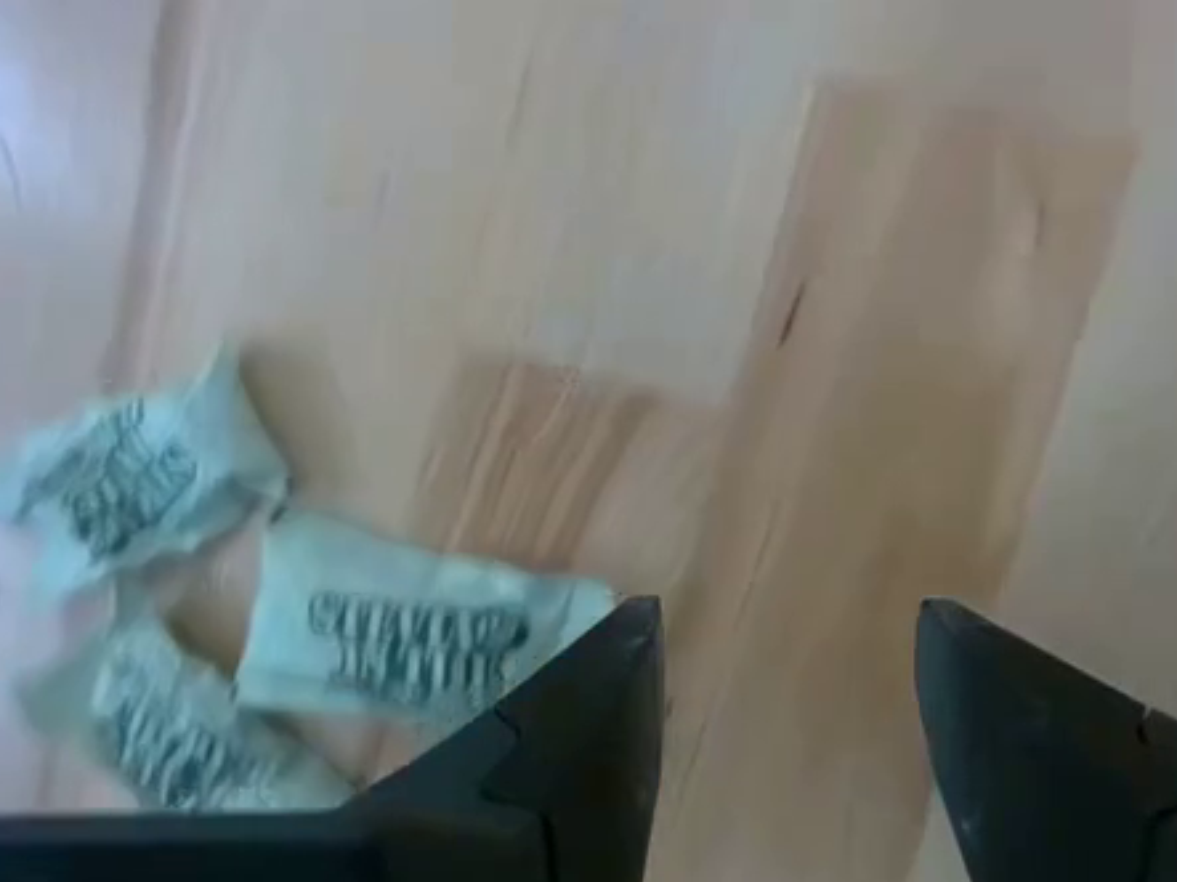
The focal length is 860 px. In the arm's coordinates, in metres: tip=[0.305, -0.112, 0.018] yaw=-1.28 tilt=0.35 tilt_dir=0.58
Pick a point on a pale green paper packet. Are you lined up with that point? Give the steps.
Pale green paper packet: pixel (142, 476)
Going straight down, the gripper lands at: (795, 616)
Offset right in the image ≈ -0.102 m
Offset up in the image ≈ 0.020 m
Image right, in the arm's axes = (cos(yaw), sin(yaw)) = (cos(-1.28), sin(-1.28)) = (0.287, -0.958)
Image up, in the arm's axes = (-sin(yaw), cos(yaw)) = (0.958, 0.287)
Move = offset right × image right + offset up × image up = -0.102 × (0.287, -0.958) + 0.020 × (0.958, 0.287) = (-0.010, 0.103) m
New position = tip + move = (0.305, -0.112) + (-0.010, 0.103) = (0.295, -0.009) m
Length of the move = √((-0.010)² + 0.103²) = 0.103 m
Lined up (within 0.02 m)? 0.103 ≥ 0.02, so no
